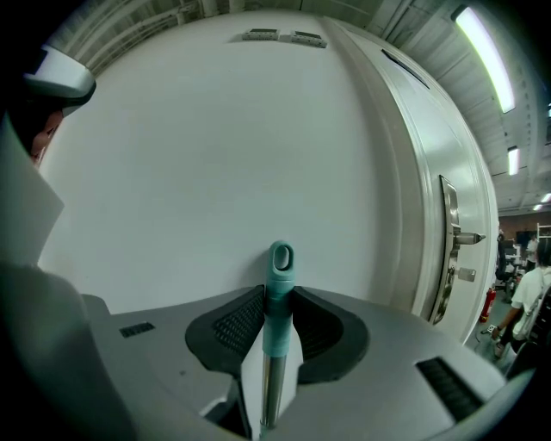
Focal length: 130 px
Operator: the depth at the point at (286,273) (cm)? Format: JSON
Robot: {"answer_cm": 9.8}
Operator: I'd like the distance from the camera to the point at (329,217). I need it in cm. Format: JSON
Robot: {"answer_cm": 12.1}
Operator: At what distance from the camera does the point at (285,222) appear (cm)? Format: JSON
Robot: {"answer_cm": 11.7}
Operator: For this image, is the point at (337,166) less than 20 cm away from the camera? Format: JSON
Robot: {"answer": true}
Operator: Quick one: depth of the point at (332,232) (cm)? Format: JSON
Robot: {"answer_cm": 12.0}
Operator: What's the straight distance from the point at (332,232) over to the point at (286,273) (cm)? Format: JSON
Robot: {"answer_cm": 5.9}
